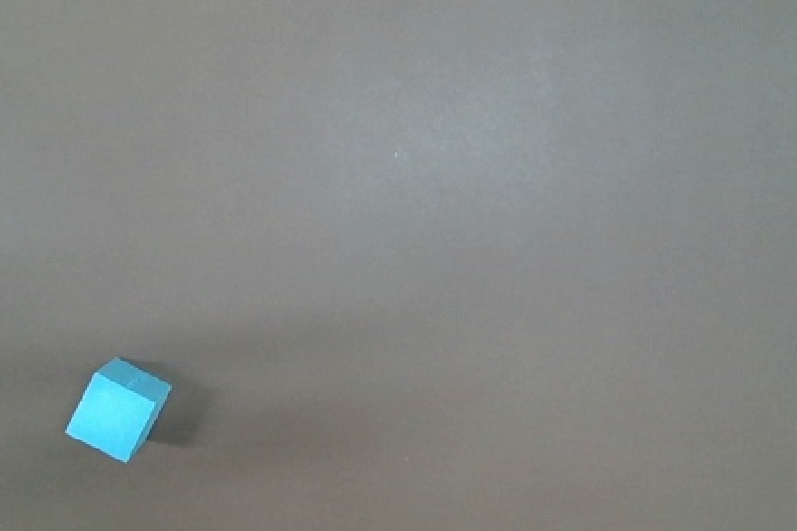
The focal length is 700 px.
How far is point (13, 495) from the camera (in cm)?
66.5
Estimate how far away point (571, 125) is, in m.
0.630
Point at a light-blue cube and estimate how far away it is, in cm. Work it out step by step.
Pixel: (122, 405)
Edge pixels: (98, 448), (139, 369)
Size in the image = √((139 − 98)² + (448 − 369)²) = 89 px
True size ≈ 7.5 cm
Depth = focal length × true size ÷ size in the image = 700 × 7.5 ÷ 89 = 59.0 cm
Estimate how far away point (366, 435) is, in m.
0.661
